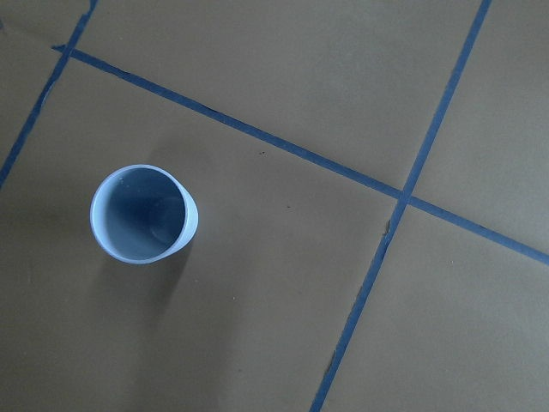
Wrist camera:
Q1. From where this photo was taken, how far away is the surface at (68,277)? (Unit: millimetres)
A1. 413 mm

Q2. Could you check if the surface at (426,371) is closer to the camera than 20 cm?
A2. No

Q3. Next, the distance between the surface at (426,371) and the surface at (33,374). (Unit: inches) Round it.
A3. 16 in

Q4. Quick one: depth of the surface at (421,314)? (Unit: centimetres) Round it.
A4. 42 cm

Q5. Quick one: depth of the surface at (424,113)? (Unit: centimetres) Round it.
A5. 43 cm

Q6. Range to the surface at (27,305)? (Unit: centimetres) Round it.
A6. 41 cm

